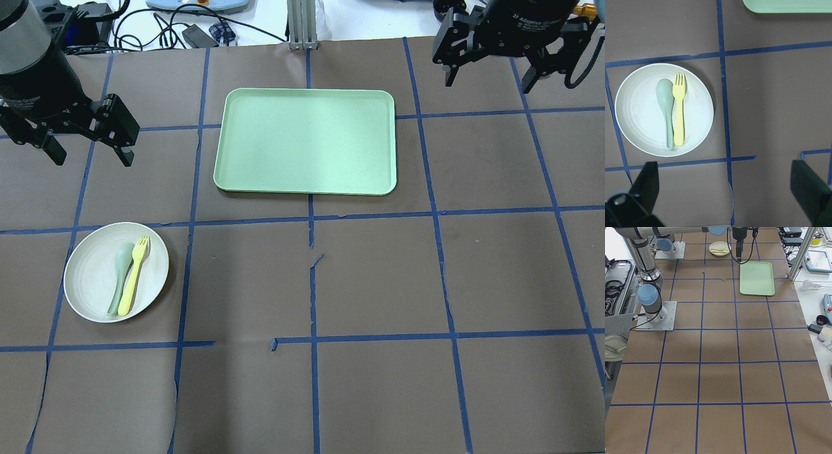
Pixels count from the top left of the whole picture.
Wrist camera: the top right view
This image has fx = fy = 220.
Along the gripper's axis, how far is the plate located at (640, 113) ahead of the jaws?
30.7 centimeters.
